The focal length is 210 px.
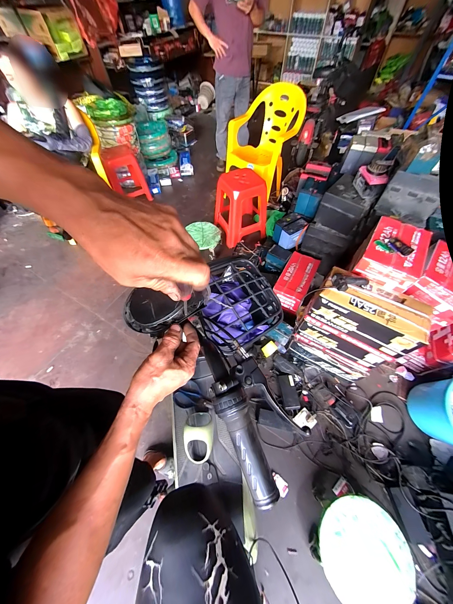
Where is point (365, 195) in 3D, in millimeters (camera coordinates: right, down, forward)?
(749, -571, 1126)

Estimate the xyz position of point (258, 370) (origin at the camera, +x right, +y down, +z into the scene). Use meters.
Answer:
(0.048, 0.103, 0.317)

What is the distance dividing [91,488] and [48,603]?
0.074 m

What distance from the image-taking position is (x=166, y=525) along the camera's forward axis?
383 millimetres

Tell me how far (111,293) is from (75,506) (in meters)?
1.576

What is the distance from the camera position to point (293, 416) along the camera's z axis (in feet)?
3.517

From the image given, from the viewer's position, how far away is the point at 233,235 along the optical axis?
164.4cm

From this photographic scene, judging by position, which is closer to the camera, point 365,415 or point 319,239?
point 365,415

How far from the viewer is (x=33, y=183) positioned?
0.160 meters

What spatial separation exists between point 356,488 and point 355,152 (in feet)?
5.860

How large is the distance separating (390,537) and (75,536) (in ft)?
3.445

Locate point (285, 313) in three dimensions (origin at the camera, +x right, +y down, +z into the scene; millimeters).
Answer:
(386, 74, 1380)

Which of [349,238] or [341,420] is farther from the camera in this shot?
[349,238]

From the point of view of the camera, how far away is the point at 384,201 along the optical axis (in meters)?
1.045

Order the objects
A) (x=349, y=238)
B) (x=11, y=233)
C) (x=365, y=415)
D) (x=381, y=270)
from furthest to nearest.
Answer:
1. (x=11, y=233)
2. (x=349, y=238)
3. (x=365, y=415)
4. (x=381, y=270)

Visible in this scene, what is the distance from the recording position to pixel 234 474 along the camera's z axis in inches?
28.94

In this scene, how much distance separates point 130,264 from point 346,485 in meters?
1.292

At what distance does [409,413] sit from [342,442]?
39.8cm

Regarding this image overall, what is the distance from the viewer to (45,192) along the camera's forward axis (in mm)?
160

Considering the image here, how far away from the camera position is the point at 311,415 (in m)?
1.063

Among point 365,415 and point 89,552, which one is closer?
point 89,552

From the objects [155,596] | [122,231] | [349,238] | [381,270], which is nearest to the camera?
[122,231]

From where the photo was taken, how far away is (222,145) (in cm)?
228.3
